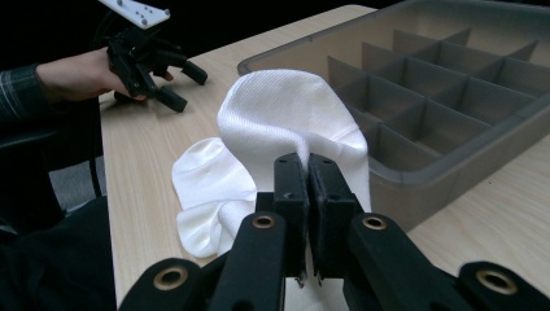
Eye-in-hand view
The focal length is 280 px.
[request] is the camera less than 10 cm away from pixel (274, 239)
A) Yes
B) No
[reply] A
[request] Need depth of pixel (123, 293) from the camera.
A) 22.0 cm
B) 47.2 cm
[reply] A
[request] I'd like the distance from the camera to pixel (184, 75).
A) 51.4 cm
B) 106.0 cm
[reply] A
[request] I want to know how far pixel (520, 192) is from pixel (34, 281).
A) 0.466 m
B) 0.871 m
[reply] A
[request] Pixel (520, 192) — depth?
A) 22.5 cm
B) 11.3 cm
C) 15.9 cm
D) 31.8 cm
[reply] A
